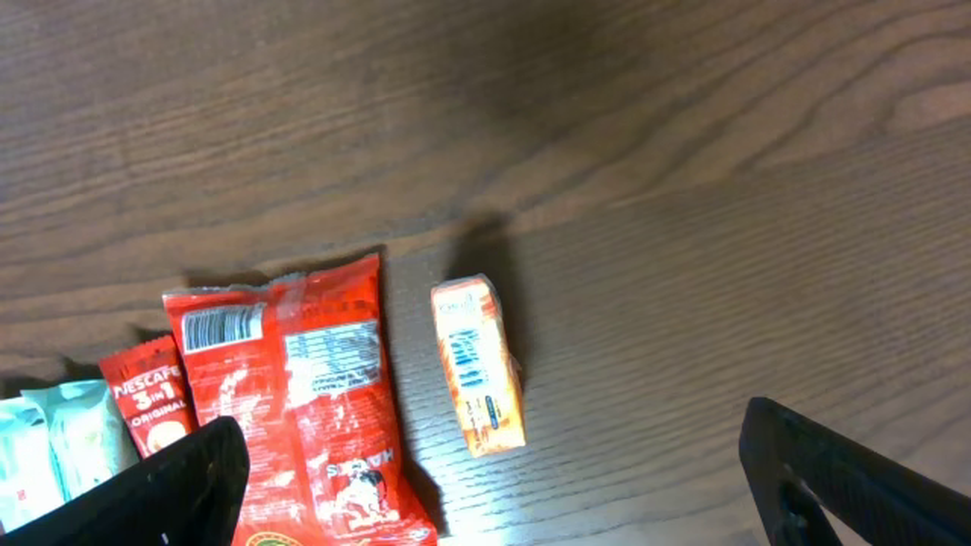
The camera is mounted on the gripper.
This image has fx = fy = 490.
Input: In a 1x2 grid whose cells are indexed by decreasing x, which cell contains the long green package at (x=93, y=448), column 0 or column 1?
Output: column 1
Input: Measuring sideways from the barcode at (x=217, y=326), which edge of the frame, left or right, could a ruler reach in the shortest distance?
Output: left
Input: If this picture were rotated 90 degrees counterclockwise, which of the long green package or the barcode would be further left?
Output: the barcode
